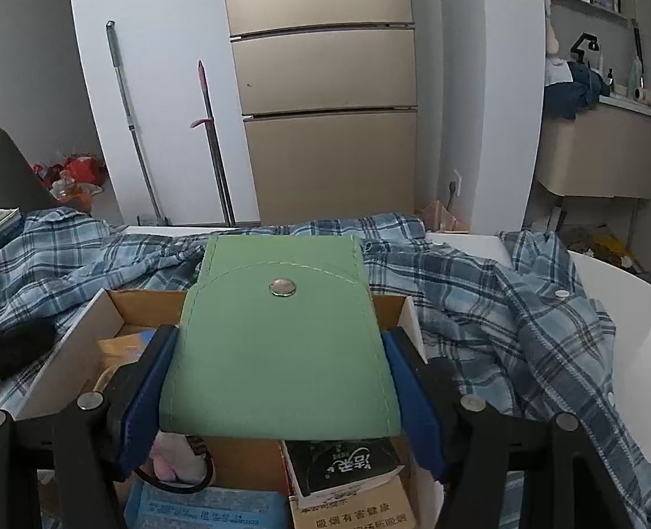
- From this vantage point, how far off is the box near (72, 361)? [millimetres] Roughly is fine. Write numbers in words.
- two hundred three millimetres
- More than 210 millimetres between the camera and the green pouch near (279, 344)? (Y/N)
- N
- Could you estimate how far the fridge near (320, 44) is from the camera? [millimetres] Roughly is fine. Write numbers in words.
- eight hundred forty millimetres
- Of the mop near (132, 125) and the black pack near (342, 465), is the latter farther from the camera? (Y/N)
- N
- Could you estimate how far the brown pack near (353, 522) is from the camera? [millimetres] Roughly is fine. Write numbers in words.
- one hundred thirty-four millimetres
